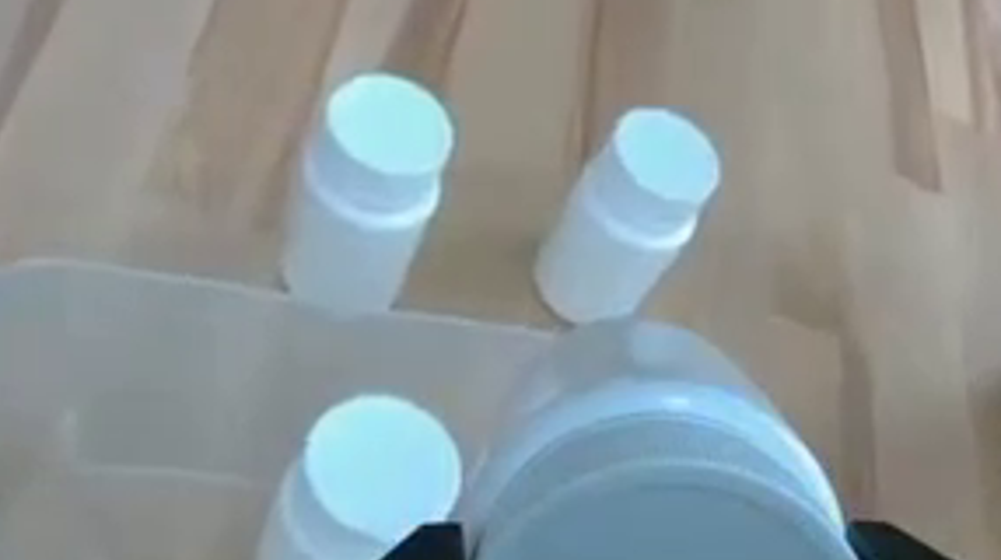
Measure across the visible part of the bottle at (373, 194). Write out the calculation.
Physical span ≈ 3.8 cm
Edges: (299, 170), (432, 214)
Apparent span = √((432 - 299)² + (214 - 170)²) = 140 px
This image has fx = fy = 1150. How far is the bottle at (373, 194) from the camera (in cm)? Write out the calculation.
Distance from the camera = focal length × physical span / apparent span = 1150 × 3.8 / 140 = 31.2 cm
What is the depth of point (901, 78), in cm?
53.4
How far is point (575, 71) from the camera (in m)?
0.455
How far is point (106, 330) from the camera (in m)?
0.265
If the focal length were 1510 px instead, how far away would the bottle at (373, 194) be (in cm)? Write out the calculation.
Distance from the camera = focal length × physical span / apparent span = 1510 × 3.8 / 140 = 41.0 cm
